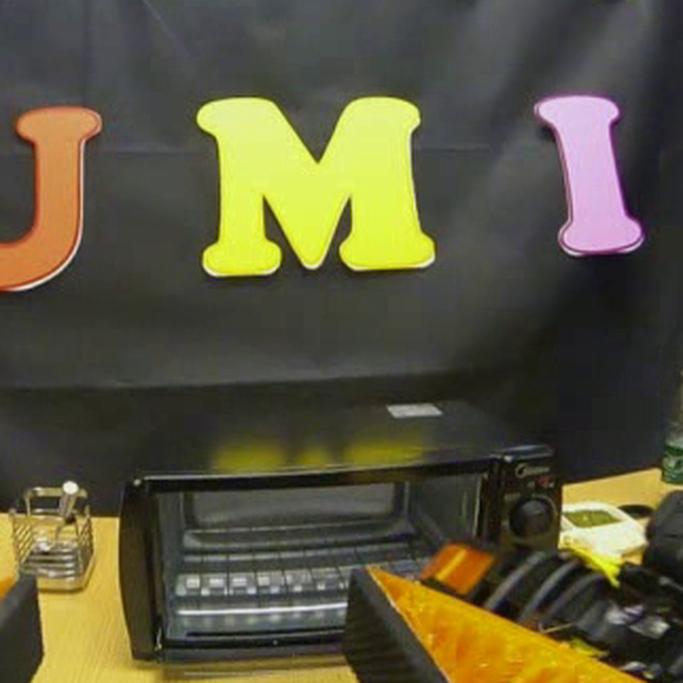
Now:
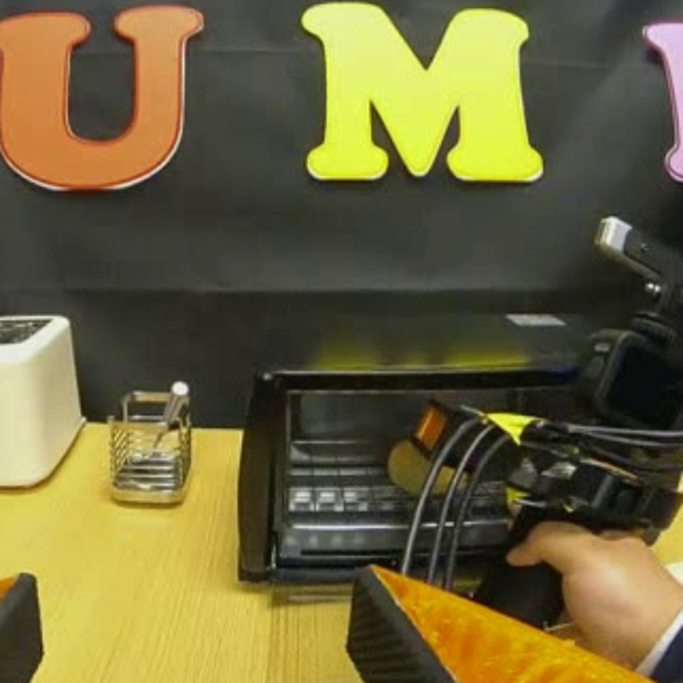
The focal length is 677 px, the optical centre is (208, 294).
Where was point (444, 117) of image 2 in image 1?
[336, 209]
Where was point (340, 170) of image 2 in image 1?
[235, 267]
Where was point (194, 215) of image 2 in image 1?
[95, 313]
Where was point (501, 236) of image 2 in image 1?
[396, 322]
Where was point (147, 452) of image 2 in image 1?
[50, 543]
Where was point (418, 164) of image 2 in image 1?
[311, 257]
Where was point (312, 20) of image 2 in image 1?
[207, 117]
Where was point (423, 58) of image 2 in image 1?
[315, 151]
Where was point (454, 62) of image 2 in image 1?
[346, 153]
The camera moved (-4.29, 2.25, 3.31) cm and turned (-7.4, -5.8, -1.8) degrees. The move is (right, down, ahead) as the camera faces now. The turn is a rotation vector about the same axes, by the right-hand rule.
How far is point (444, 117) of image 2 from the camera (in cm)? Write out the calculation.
In image 1: (336, 209)
Lens distortion: too large to triangulate
Estimated depth ≈ 85.4 cm
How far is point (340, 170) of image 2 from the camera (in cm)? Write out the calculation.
In image 1: (235, 267)
Lens distortion: too large to triangulate
Estimated depth ≈ 87.1 cm
